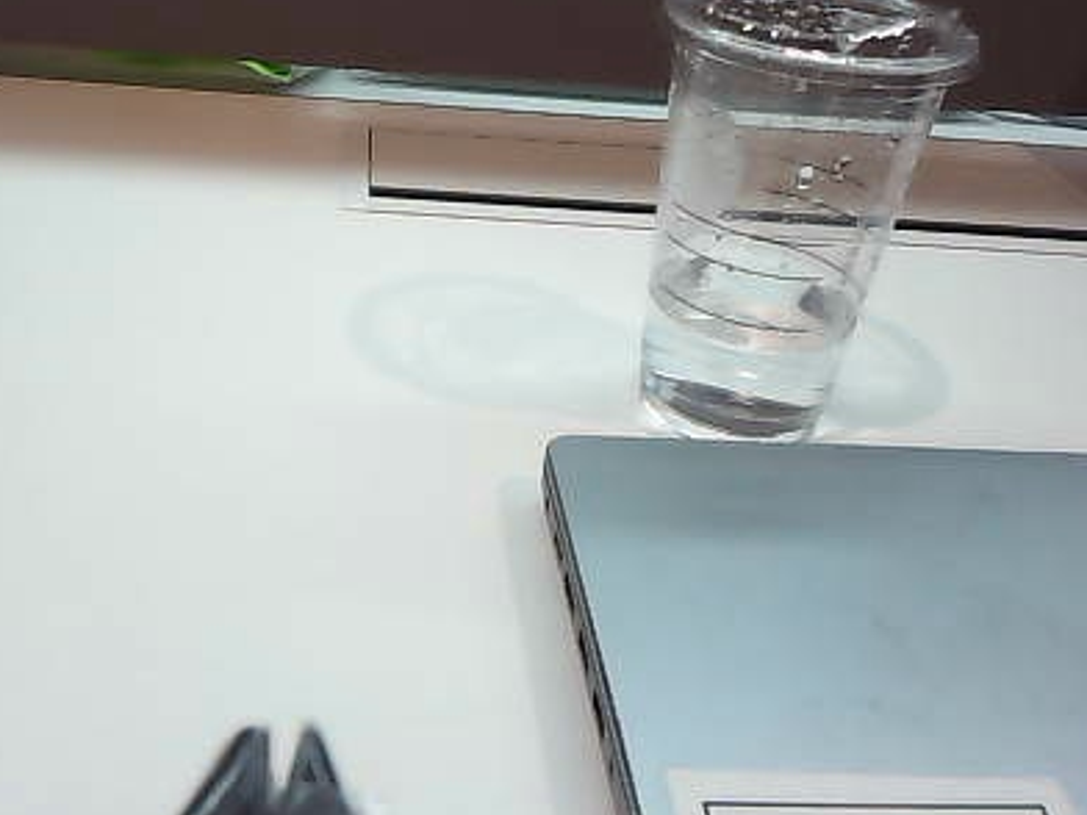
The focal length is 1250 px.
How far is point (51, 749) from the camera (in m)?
0.296
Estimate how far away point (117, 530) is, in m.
0.368
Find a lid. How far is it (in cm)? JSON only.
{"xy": [802, 23], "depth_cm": 37.9}
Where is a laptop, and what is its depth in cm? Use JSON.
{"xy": [944, 694], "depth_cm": 30.6}
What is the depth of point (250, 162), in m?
0.626
